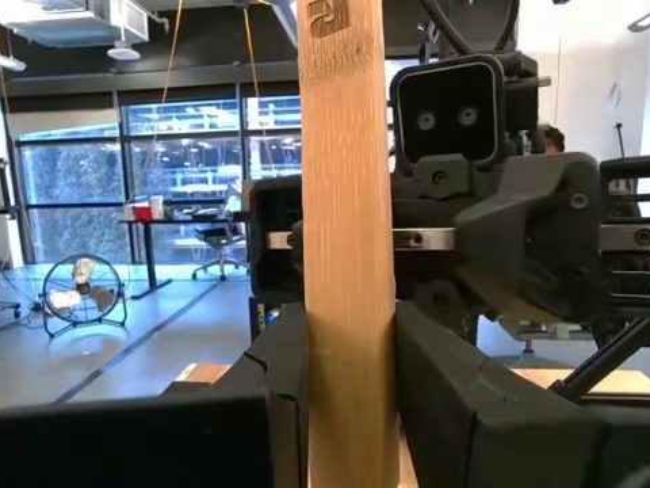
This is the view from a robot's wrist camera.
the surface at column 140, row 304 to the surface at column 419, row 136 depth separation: 3.77 metres
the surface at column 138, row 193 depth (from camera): 4.75 metres
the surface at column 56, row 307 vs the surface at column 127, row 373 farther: The surface at column 56, row 307
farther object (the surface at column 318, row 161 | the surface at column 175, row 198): The surface at column 175, row 198
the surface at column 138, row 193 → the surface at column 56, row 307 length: 1.74 metres
